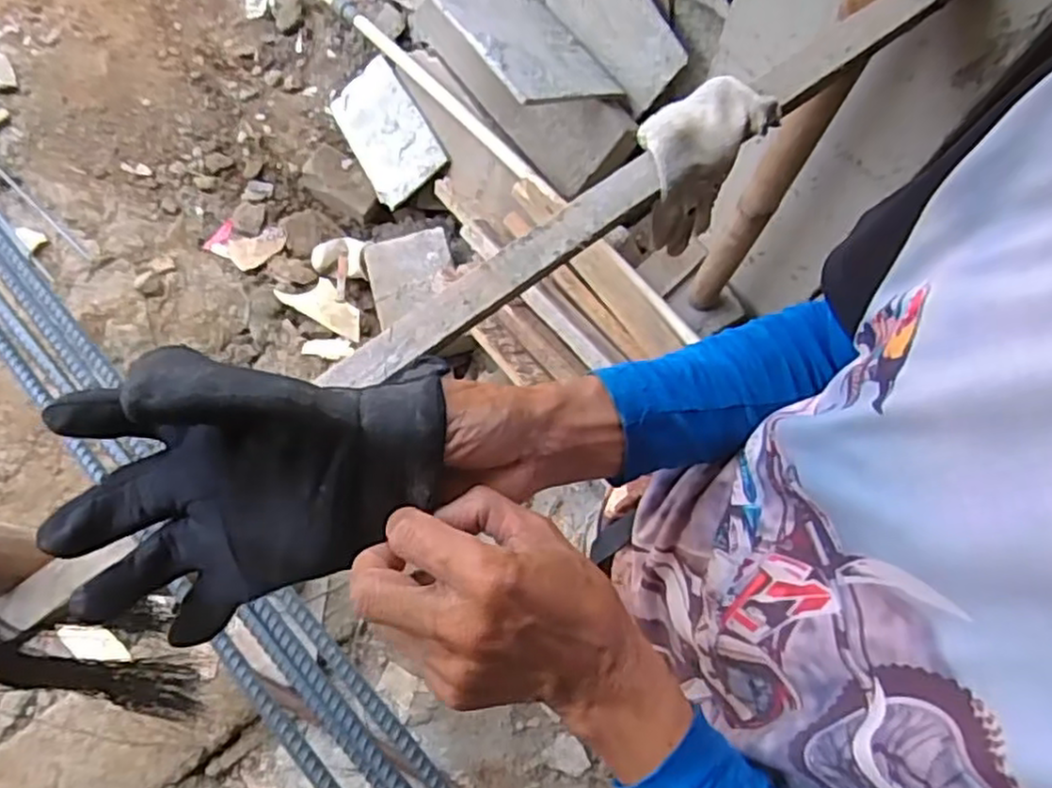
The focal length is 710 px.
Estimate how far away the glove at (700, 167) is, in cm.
69.1
